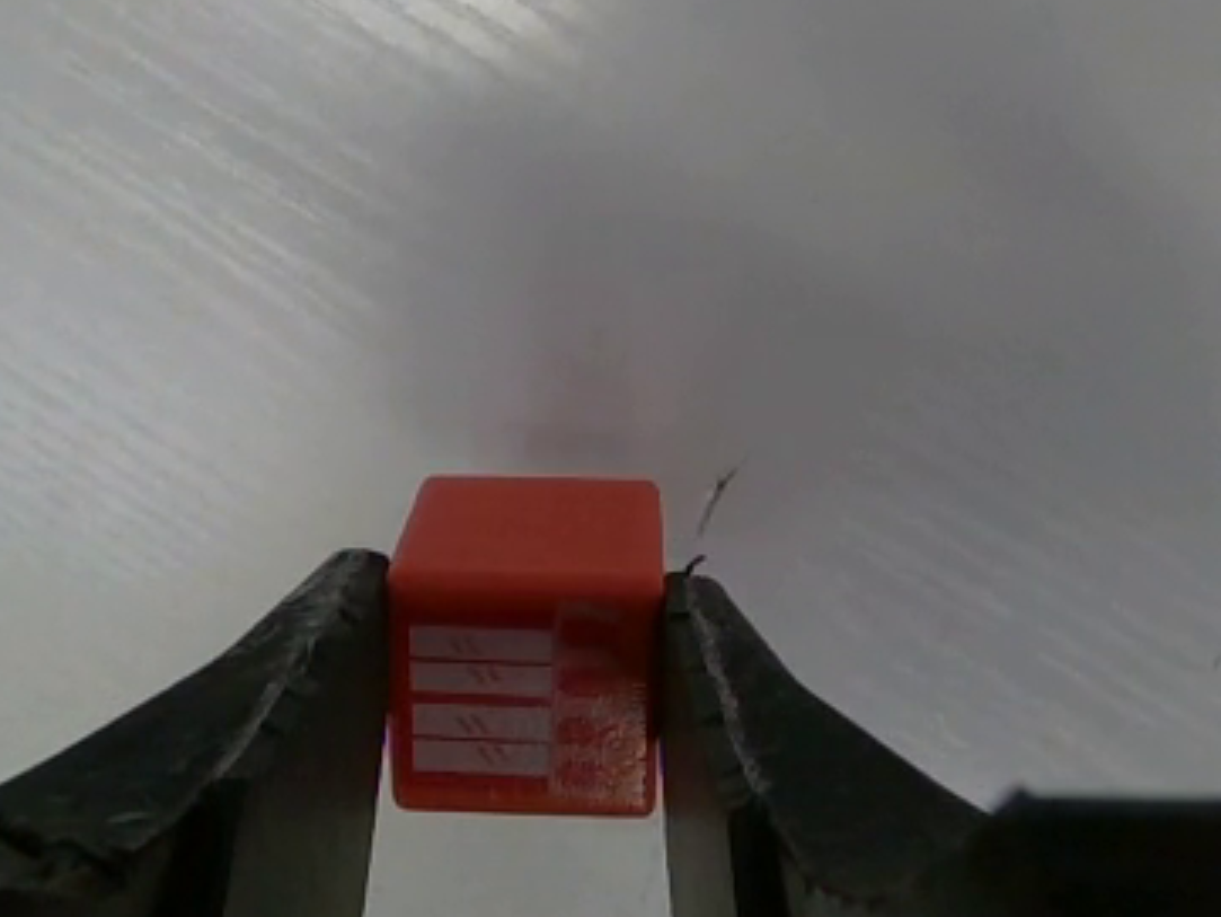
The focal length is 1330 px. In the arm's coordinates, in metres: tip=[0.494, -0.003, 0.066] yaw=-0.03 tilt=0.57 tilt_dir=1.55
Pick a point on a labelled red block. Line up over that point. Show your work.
Labelled red block: at (529, 583)
Where the gripper would land: (524, 594)
Offset right in the picture: about 0.001 m
Offset up in the picture: about 0.007 m
Picture right, in the arm's axes = (cos(yaw), sin(yaw)) = (cos(-0.03), sin(-0.03)) = (1.000, -0.030)
Picture up, in the arm's axes = (-sin(yaw), cos(yaw)) = (0.030, 1.000)
Move = offset right * picture right + offset up * picture up = 0.001 * (1.000, -0.030) + 0.007 * (0.030, 1.000) = (0.001, 0.007) m
Target = tip + move = (0.494, -0.003) + (0.001, 0.007) = (0.495, 0.004) m
Distance to move = sqrt(0.001^2 + 0.007^2) = 0.007 m
Lined up already (within 0.02 m)? 0.007 < 0.02, so yes
